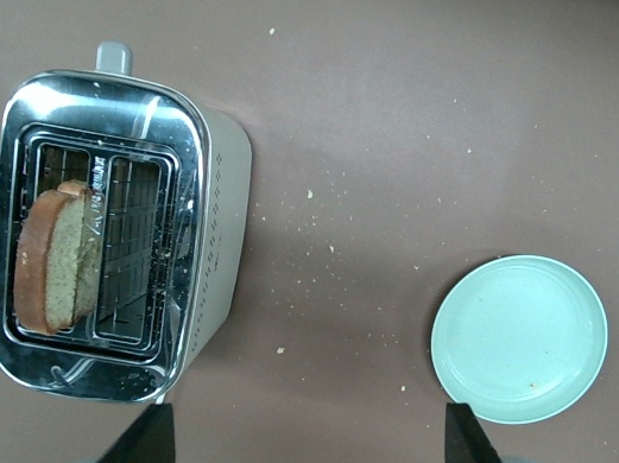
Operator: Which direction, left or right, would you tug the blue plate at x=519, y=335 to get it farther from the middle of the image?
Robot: right
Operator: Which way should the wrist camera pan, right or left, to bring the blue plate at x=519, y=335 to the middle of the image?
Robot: right
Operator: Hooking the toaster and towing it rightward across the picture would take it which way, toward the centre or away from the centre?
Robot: toward the centre
